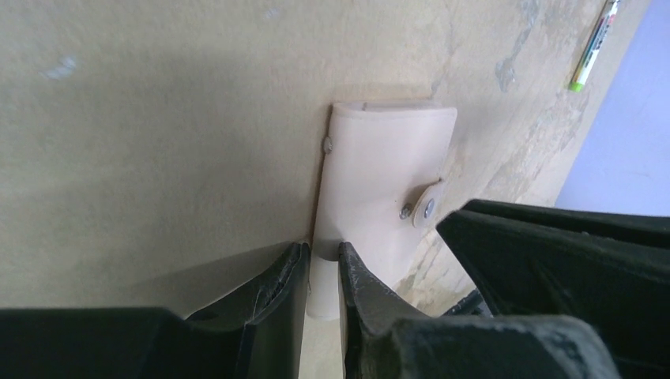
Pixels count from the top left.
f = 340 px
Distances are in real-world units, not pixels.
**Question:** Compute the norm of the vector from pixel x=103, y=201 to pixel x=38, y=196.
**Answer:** 1.3 cm

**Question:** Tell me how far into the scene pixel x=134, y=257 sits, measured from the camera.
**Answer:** 10.3 cm

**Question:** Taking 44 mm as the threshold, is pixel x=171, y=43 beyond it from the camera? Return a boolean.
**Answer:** true

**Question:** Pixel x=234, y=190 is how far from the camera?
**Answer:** 11.8 cm

